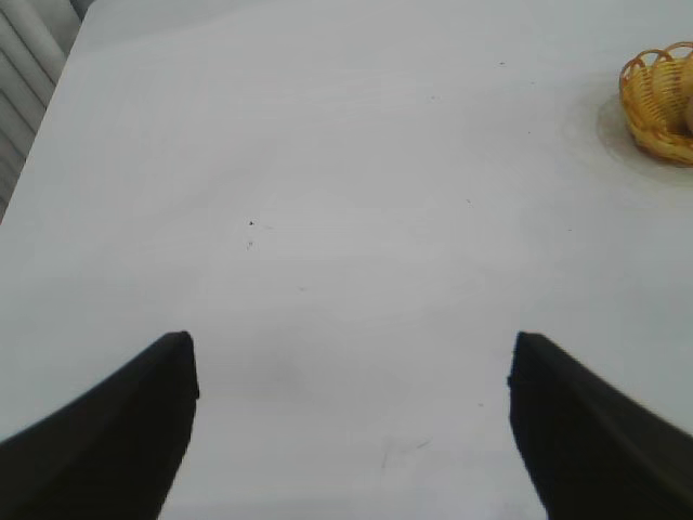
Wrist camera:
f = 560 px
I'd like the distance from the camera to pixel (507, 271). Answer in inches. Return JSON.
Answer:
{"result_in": 15.8}
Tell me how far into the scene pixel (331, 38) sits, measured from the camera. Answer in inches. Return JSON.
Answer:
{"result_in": 23.4}
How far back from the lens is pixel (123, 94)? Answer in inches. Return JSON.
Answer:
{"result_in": 22.7}
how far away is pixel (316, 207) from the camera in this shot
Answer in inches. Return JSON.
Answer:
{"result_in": 17.7}
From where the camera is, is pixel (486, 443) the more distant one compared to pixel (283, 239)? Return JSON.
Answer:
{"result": false}
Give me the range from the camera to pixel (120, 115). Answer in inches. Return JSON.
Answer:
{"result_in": 21.9}
